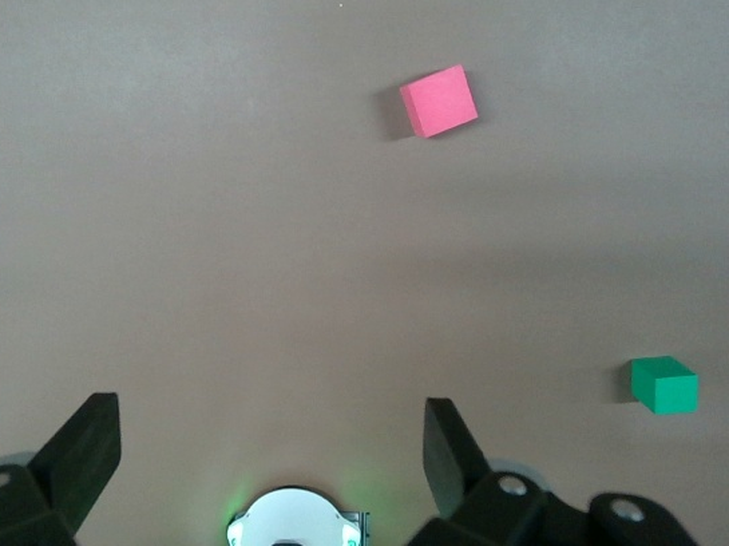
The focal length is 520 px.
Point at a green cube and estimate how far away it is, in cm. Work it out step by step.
Location: (665, 384)
Opposite edges: (664, 356), (664, 414)
Size in the image = 414 - 356 = 58 px
Real size: about 7.2 cm
Depth = focal length * real size / size in the image = 520 * 7.2 / 58 = 64.6 cm
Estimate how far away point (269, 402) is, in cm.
69.8
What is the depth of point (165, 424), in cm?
71.2
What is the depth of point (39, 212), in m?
0.651
